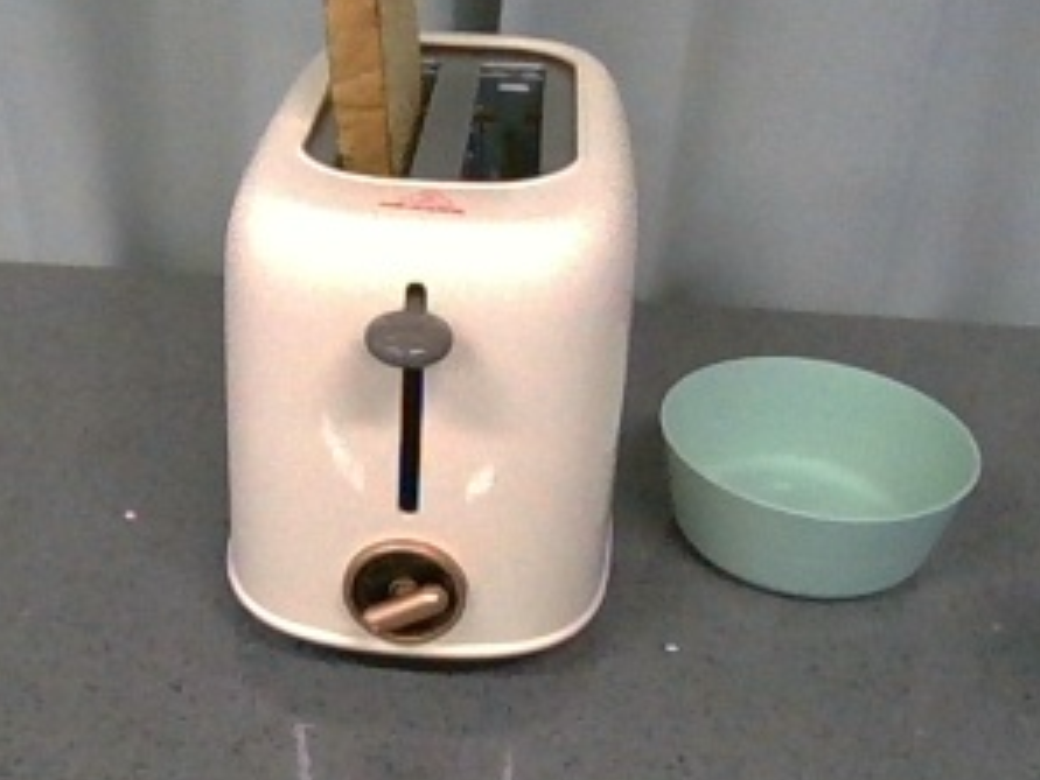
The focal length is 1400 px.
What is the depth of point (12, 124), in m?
0.719
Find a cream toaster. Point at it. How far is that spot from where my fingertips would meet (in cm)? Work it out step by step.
Where the fingertips would meet: at (502, 768), depth ≈ 10.2 cm
Cream toaster: at (425, 316), depth ≈ 38.8 cm
Ahead = object depth - fingertip depth = 38.8 - 10.2 = 28.6 cm
Right of the fingertips ≈ 0.4 cm
Down from the fingertips ≈ -6.5 cm
Total distance = √(ahead² + right² + down²) = √(28.6² + 0.4² + (-6.5)²) = 29.3 cm
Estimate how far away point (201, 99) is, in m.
0.718
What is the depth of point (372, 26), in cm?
43.9
